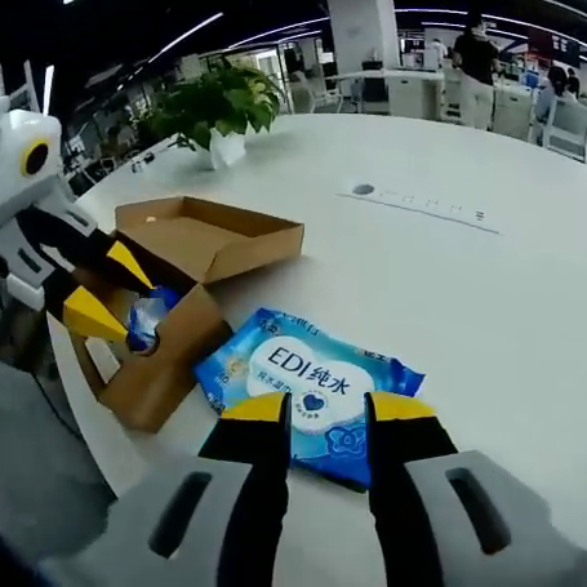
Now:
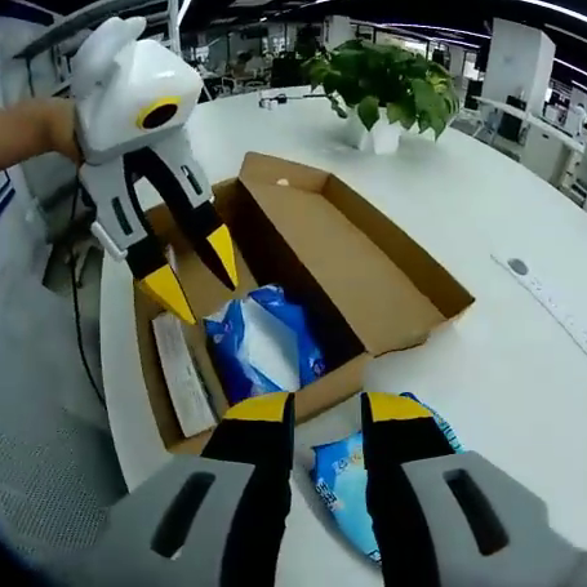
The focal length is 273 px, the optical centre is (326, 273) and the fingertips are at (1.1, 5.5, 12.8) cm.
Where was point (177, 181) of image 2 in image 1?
[66, 222]
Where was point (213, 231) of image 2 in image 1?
[110, 248]
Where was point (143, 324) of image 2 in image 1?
[80, 350]
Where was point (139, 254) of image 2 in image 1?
[54, 285]
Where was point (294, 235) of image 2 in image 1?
[166, 251]
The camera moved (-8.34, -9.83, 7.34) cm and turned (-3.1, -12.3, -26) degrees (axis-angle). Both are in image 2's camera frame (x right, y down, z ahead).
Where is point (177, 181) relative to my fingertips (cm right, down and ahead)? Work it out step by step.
Match in image 1: (66, 222)
Lens distortion: too large to triangulate
Depth ≈ 16.5 cm
Right of the camera ≈ -10.6 cm
Down from the camera ≈ -6.6 cm
Offset = (right, down, depth) − fingertips = (-10.6, -6.6, 16.5) − (1.1, 5.5, 12.8) = (-11.7, -12.1, 3.7) cm
Would closing now pinch that exact spot? no
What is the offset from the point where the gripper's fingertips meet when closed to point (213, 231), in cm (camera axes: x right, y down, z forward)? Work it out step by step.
Match in image 1: (110, 248)
Lens distortion: too large to triangulate
Depth ≈ 18.6 cm
Right of the camera ≈ -8.3 cm
Down from the camera ≈ -3.1 cm
Offset = (right, down, depth) − fingertips = (-8.3, -3.1, 18.6) − (1.1, 5.5, 12.8) = (-9.4, -8.6, 5.8) cm
Would closing now pinch that exact spot? no
